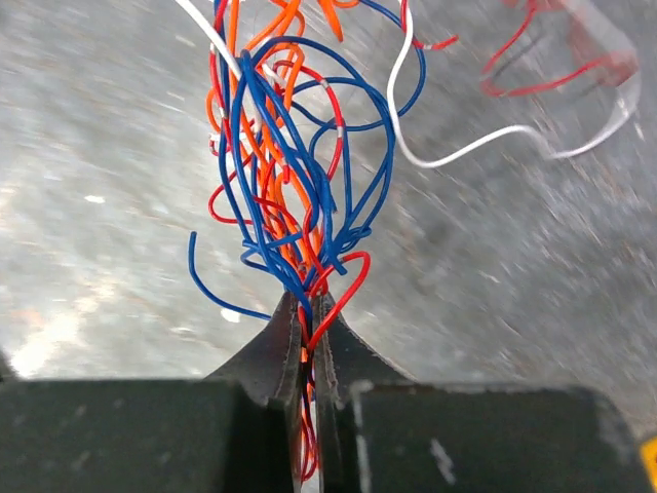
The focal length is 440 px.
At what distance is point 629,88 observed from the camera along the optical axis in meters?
0.17

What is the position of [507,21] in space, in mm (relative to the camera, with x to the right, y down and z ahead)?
(71, -90, 179)

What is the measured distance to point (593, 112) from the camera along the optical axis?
6.96 inches

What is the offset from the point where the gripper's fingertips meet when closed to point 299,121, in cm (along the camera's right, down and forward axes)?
(-0.7, -7.5, 5.4)

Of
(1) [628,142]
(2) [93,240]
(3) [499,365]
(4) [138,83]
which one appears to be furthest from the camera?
(2) [93,240]

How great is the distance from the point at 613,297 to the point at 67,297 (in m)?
0.28

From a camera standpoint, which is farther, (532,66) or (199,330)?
(199,330)

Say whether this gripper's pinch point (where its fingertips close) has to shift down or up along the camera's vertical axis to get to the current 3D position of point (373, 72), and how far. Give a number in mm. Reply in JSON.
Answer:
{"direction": "up", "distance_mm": 93}

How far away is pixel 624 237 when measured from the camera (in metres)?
0.18

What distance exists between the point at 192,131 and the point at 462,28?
0.431 feet

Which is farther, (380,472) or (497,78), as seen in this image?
(497,78)

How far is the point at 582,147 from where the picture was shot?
0.589ft

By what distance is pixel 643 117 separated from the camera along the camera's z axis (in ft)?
0.57

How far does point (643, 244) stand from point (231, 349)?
192 millimetres

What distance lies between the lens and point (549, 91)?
179 millimetres

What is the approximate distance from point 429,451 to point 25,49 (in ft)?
0.96

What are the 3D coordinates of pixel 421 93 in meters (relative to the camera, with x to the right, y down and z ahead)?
(0.039, -0.065, 0.191)

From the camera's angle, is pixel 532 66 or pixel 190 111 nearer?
pixel 532 66

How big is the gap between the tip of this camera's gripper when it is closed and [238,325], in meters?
0.09

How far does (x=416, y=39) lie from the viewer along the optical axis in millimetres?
187

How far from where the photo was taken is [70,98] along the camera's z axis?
0.759 feet

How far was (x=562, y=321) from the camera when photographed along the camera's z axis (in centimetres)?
19.1

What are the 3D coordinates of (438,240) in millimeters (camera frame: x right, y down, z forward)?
(49, -2, 198)

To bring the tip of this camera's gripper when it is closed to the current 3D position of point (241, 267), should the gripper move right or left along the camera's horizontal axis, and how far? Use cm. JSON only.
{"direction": "left", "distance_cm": 3.7}

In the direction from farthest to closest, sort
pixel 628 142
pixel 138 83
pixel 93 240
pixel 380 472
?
pixel 93 240 → pixel 138 83 → pixel 628 142 → pixel 380 472

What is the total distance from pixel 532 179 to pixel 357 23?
3.92 inches

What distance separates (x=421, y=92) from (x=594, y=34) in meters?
0.07
